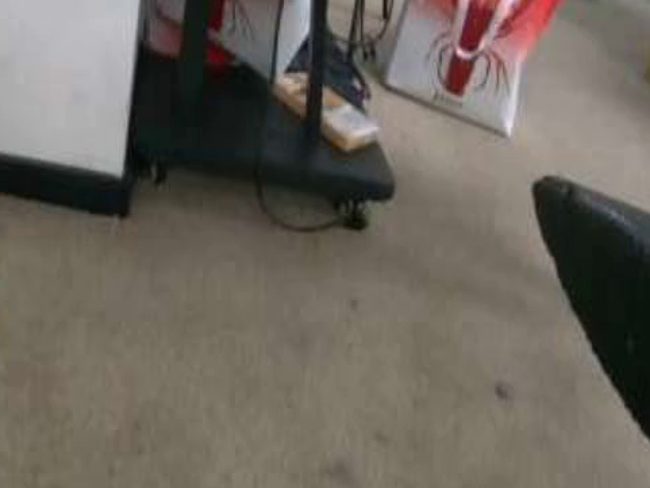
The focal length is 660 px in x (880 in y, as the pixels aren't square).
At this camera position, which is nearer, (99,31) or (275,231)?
(99,31)

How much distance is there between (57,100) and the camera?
2.697 ft

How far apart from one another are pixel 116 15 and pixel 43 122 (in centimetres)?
15.4

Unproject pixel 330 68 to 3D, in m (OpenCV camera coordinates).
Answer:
(0.008, -0.251, 1.269)

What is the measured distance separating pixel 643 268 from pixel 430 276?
0.97 metres

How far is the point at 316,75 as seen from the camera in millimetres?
1013

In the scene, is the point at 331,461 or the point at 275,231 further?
the point at 275,231

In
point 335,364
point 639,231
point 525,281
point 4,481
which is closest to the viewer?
point 639,231

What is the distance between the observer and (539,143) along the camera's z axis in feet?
5.16

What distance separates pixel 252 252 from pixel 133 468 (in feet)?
1.16

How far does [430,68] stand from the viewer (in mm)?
1495

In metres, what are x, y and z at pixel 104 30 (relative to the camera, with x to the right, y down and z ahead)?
(-0.279, -0.203, 0.797)

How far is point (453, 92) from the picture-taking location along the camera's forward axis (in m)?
1.50

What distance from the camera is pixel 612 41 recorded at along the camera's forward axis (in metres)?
2.45

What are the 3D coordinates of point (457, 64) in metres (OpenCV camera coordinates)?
(0.277, -0.291, 1.470)

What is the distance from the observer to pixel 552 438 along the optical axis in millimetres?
891

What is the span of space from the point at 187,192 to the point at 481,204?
566 mm

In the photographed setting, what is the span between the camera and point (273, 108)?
3.626 feet

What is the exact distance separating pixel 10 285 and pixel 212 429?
282 millimetres

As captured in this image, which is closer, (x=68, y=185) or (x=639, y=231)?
(x=639, y=231)

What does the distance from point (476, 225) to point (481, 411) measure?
38.8 cm

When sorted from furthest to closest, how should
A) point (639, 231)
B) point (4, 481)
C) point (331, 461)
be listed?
point (331, 461), point (4, 481), point (639, 231)

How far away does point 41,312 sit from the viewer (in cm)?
74.0
